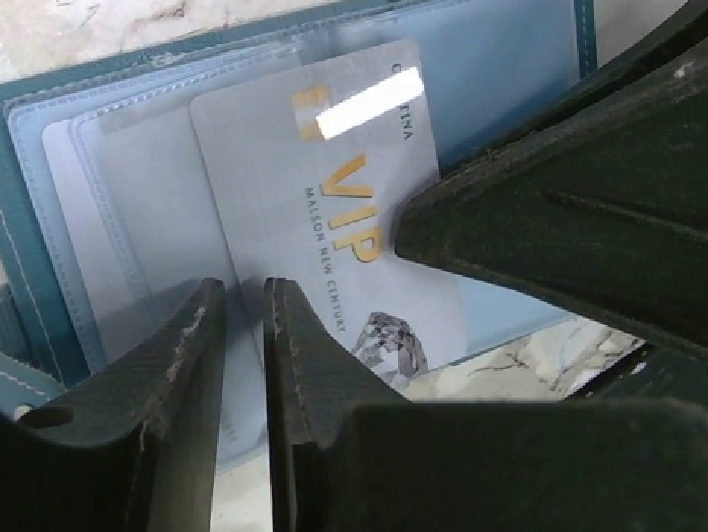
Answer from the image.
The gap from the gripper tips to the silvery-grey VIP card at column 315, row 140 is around 38 millimeters.
